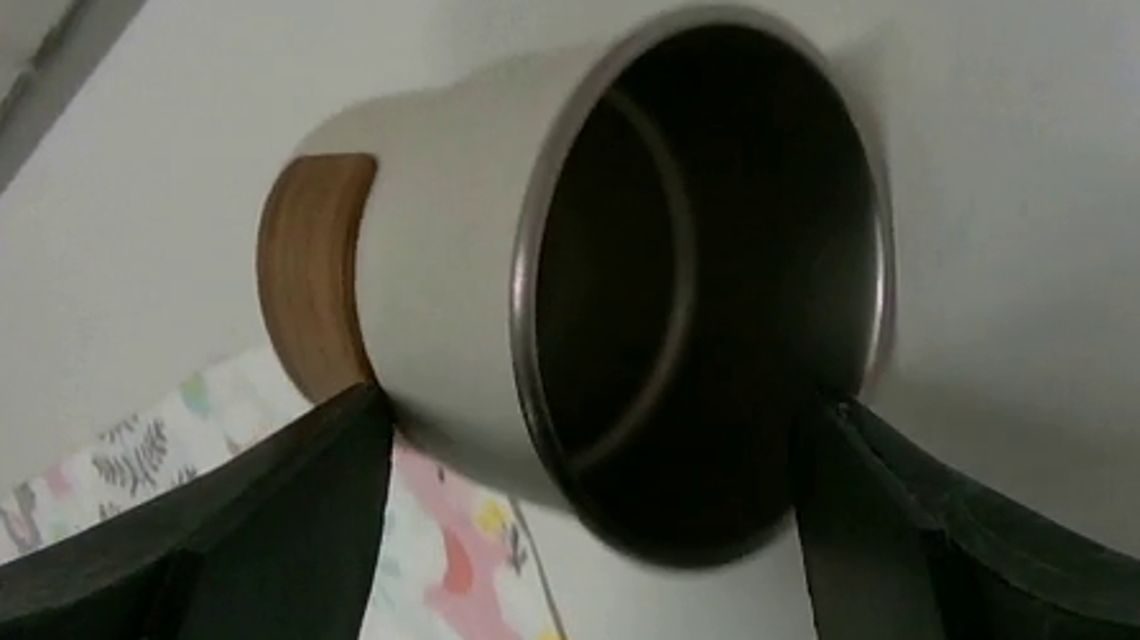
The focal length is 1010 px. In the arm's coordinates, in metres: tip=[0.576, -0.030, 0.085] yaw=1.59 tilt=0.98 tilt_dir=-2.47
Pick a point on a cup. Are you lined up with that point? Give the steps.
Cup: at (442, 261)
Spot straight below the gripper: (589, 397)
Offset right in the picture ≈ -0.002 m
Offset up in the picture ≈ 0.023 m
Picture right, in the arm's axes = (cos(yaw), sin(yaw)) = (cos(1.59), sin(1.59)) = (-0.019, 1.000)
Picture up, in the arm's axes = (-sin(yaw), cos(yaw)) = (-1.000, -0.019)
Move = offset right * picture right + offset up * picture up = -0.002 * (-0.019, 1.000) + 0.023 * (-1.000, -0.019) = (-0.023, -0.002) m
Goal = tip + move = (0.576, -0.030) + (-0.023, -0.002) = (0.553, -0.032) m
Distance to move = sqrt((-0.023)^2 + (-0.002)^2) = 0.023 m
Lined up (within 0.02 m)? 0.023 >= 0.02, so no
